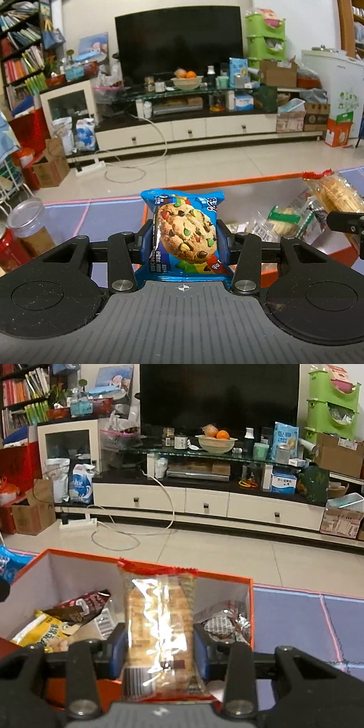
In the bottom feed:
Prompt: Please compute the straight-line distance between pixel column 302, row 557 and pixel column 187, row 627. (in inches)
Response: 56.9

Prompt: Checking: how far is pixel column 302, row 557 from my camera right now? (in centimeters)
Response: 140.5

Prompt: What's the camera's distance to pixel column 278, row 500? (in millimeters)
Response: 1409

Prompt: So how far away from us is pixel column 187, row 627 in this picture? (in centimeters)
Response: 12.8

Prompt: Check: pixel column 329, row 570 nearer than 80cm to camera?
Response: No.

